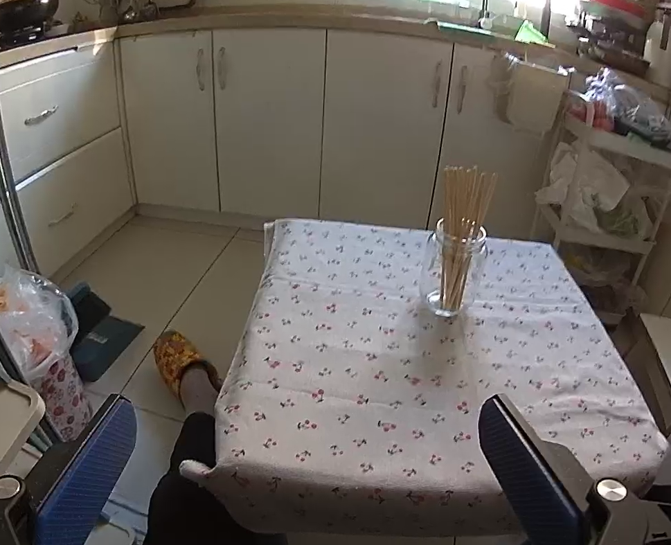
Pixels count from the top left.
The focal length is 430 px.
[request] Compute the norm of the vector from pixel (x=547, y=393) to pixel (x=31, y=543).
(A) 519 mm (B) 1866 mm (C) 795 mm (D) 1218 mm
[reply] (A) 519 mm
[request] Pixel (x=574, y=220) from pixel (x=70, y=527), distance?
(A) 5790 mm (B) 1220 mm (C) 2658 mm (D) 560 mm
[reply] (B) 1220 mm
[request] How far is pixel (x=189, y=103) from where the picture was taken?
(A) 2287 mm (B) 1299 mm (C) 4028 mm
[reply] (B) 1299 mm
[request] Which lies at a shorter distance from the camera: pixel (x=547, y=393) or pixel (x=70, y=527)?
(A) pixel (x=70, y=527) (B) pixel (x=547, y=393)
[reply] (A) pixel (x=70, y=527)
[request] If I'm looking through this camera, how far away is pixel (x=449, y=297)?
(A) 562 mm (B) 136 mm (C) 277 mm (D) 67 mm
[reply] (A) 562 mm
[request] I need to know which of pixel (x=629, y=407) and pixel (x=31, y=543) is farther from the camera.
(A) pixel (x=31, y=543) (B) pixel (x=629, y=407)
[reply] (B) pixel (x=629, y=407)
